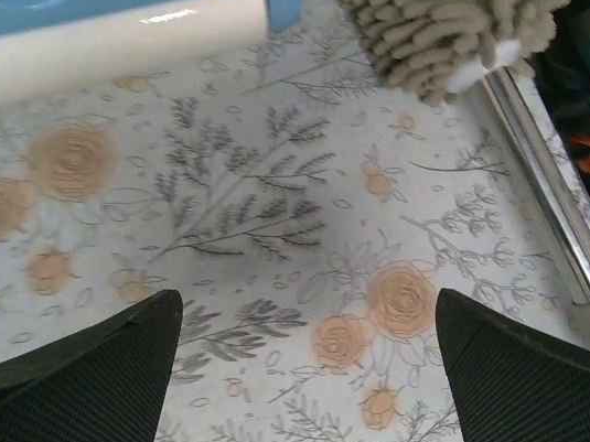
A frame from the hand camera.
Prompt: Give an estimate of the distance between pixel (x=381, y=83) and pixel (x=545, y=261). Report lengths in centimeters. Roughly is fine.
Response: around 14 cm

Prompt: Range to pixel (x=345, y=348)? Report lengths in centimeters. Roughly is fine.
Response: around 21 cm

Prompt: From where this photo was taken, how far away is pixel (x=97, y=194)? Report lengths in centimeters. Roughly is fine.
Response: around 21 cm

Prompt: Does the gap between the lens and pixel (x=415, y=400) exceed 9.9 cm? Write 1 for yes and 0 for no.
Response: 1

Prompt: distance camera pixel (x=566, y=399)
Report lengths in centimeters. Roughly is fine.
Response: around 7 cm

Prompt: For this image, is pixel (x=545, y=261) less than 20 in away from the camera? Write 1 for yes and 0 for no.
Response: 1

